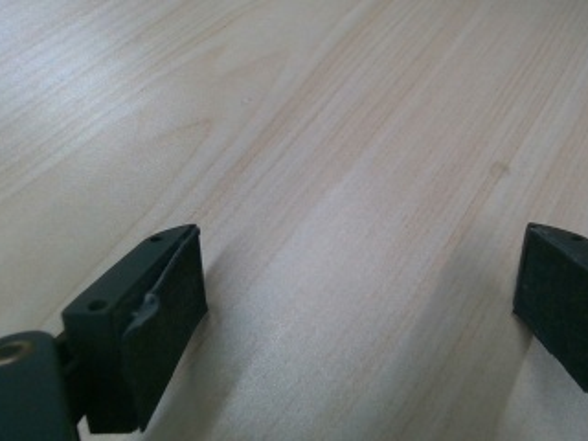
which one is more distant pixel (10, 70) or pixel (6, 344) pixel (10, 70)
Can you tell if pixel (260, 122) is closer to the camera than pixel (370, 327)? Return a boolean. false
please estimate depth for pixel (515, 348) approx. 10 centimeters
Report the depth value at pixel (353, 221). approx. 12 centimeters
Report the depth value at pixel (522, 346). approx. 10 centimeters
